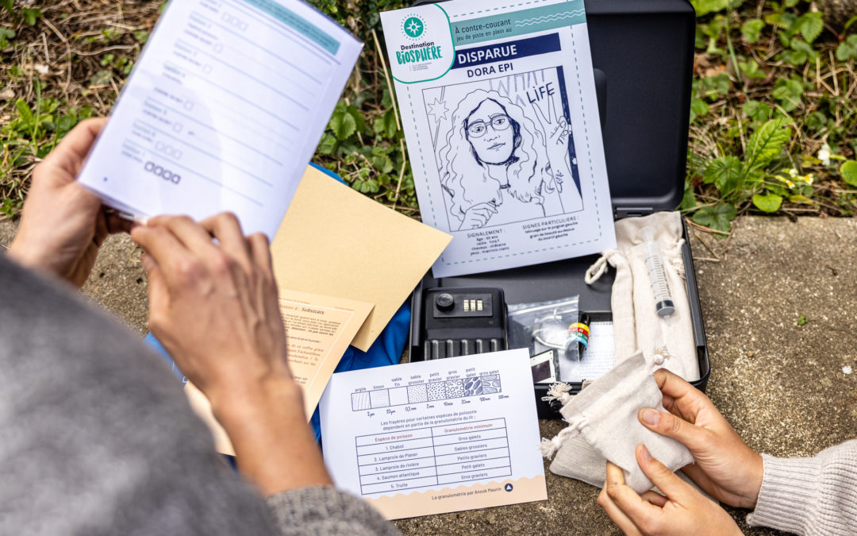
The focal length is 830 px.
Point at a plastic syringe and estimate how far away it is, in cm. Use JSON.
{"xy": [656, 272], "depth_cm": 67.8}
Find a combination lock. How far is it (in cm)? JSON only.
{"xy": [463, 321], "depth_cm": 67.5}
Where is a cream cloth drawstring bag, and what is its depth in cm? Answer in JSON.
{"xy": [642, 298], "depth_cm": 67.1}
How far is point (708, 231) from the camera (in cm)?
78.2
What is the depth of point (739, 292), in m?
0.746
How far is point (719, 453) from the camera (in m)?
0.583
